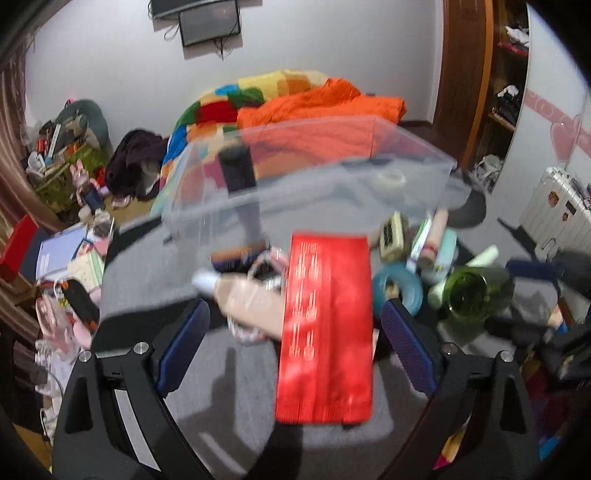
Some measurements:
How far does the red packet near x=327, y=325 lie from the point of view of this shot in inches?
approximately 4.8 inches
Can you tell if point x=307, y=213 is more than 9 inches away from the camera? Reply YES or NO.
NO
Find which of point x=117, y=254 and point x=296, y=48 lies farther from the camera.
point x=296, y=48
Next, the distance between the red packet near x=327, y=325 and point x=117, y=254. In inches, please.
approximately 10.3 inches
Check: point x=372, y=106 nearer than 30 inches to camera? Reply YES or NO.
YES
